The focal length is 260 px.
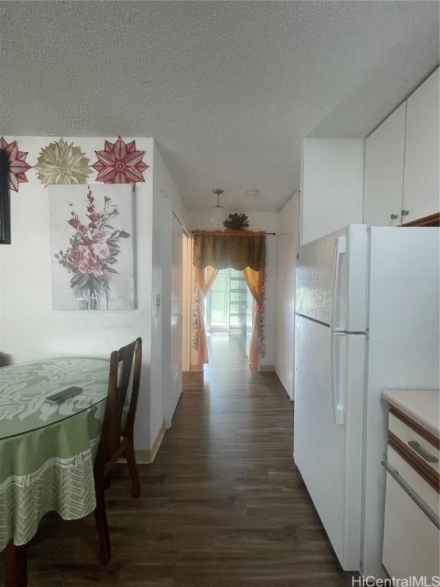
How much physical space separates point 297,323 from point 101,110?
1.89m

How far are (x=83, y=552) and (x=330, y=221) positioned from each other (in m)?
2.46

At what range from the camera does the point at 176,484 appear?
5.73 ft

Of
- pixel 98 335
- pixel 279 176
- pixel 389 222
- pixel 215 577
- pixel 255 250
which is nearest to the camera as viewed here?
pixel 215 577

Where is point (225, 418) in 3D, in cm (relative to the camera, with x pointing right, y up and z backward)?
(6, -126, -260)

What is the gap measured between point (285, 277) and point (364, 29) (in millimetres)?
2547

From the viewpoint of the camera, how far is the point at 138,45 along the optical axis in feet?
3.79

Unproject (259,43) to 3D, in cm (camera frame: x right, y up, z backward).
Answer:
(17, 111, -114)

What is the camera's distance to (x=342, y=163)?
190 cm

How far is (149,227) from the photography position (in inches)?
75.0

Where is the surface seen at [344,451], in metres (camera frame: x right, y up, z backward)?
(0.57, -0.72, -1.17)

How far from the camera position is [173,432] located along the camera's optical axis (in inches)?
92.9

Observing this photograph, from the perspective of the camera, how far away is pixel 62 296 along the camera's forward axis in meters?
1.93

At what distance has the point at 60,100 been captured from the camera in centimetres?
151

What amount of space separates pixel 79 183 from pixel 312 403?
85.9 inches

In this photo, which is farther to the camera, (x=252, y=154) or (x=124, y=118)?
(x=252, y=154)

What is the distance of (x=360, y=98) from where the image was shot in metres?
1.49

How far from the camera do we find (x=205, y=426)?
96.5 inches

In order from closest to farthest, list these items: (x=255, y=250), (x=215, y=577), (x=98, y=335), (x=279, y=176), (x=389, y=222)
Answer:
(x=215, y=577)
(x=389, y=222)
(x=98, y=335)
(x=279, y=176)
(x=255, y=250)

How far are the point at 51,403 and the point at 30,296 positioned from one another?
43.8 inches

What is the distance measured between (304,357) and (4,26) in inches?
86.3

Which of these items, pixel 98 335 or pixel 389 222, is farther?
pixel 98 335

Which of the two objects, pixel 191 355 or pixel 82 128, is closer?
pixel 82 128
